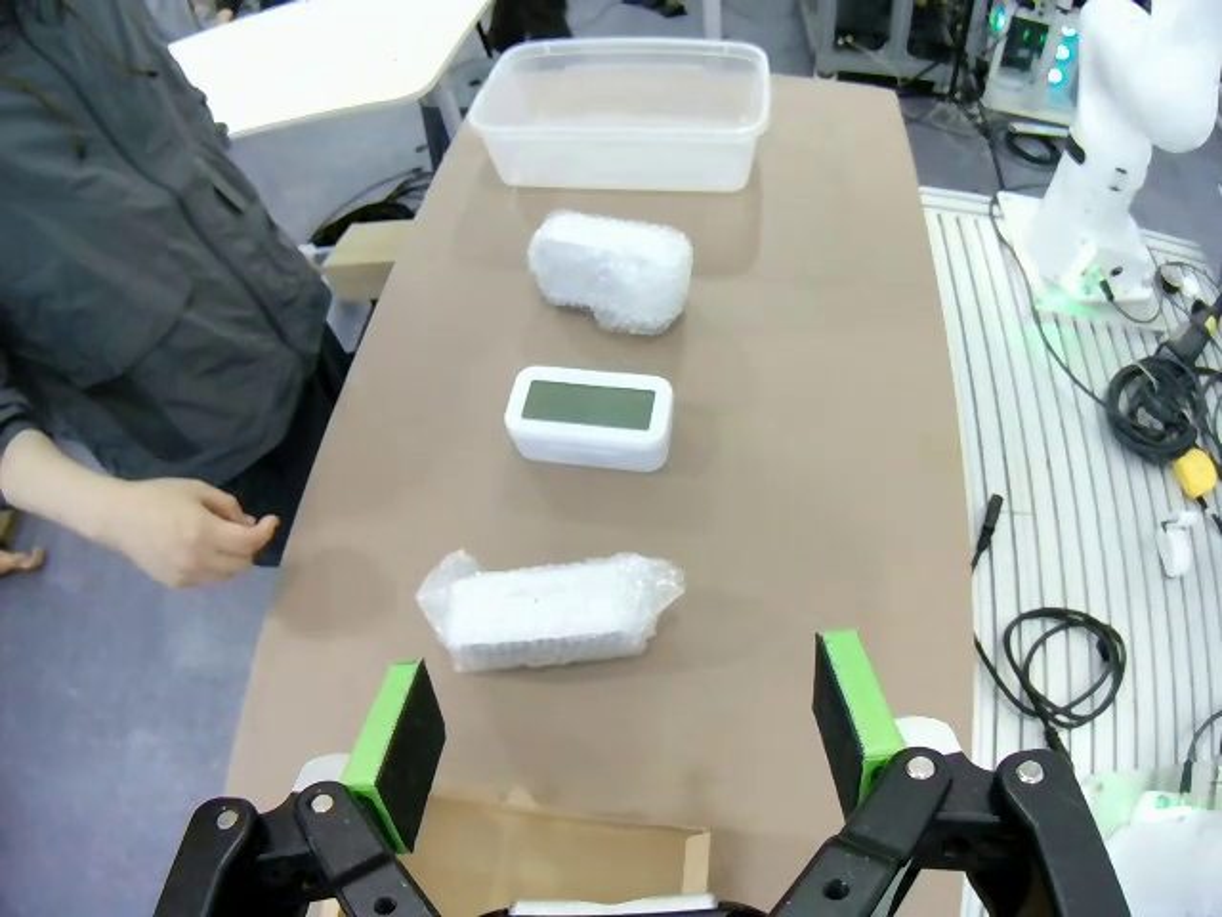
[request] Am I right that the bare white clock seen at [592, 415] is wider than 0.03 meters?
[reply] yes
[request] How long is the bare white clock seen at [592, 415] from one end to the other? Measure in m.
[reply] 0.137
[request] camera to the bare white clock seen at [592, 415] distance pls
Measure in m.
[reply] 0.569
[request] How far is it from the bubble-wrapped clock seen at [550, 612] over to the bare white clock seen at [592, 415]? Measure in m.
[reply] 0.178
